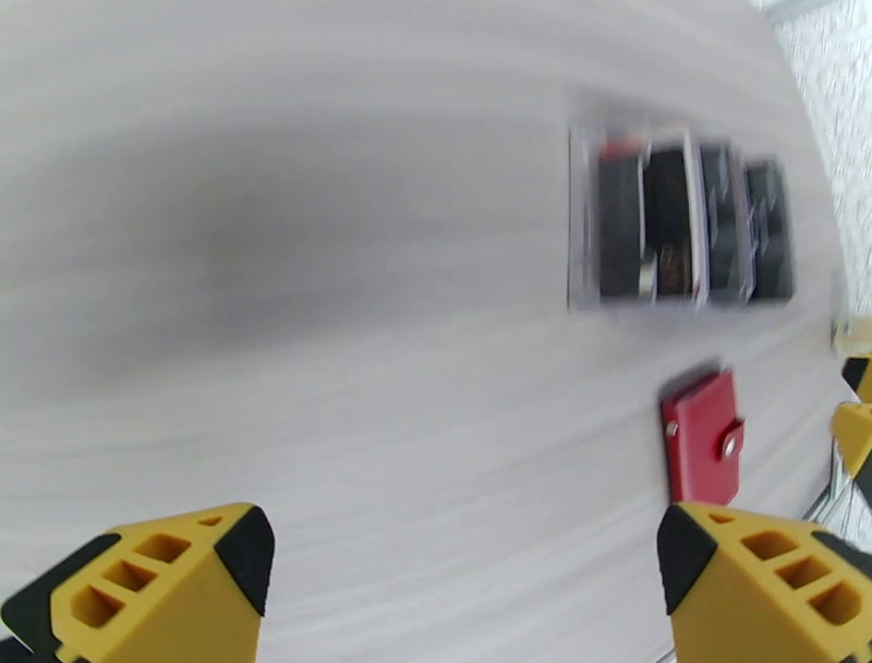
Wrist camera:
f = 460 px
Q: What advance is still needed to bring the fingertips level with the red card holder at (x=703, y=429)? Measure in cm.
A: 14.3 cm
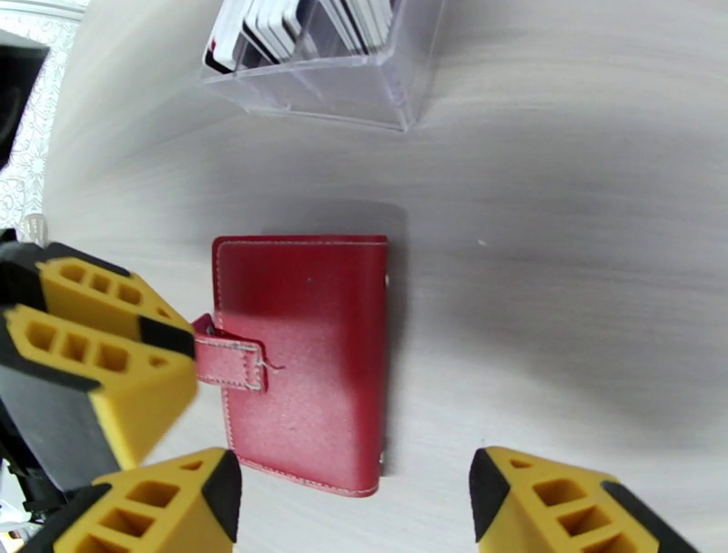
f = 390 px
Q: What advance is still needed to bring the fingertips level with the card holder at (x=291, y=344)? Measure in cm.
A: 5.0 cm
